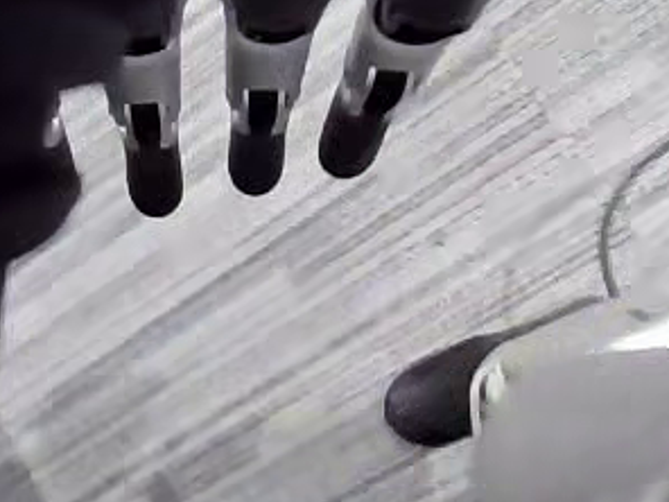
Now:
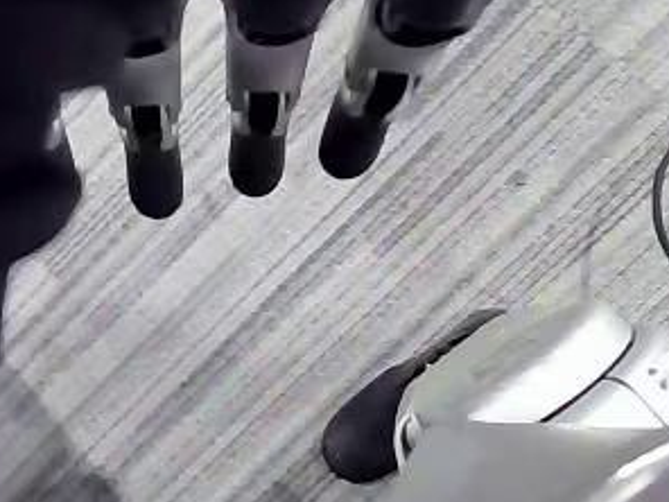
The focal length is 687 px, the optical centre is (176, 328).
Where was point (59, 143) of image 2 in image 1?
on the gripper
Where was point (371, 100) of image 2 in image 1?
on the gripper
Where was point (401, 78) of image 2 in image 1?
on the gripper
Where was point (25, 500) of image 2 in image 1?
out of view
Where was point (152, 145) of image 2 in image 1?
on the gripper
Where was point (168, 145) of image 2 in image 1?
on the gripper
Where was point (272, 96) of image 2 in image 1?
on the gripper
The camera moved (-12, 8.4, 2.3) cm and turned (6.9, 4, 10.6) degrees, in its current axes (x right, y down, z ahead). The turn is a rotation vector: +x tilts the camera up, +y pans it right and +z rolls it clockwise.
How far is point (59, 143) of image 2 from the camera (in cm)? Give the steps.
Match in image 1: it moves with the camera, so can't triangulate
Estimated depth ≈ 6.3 cm
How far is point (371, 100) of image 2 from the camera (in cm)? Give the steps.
Match in image 1: it moves with the camera, so can't triangulate
Estimated depth ≈ 15.8 cm
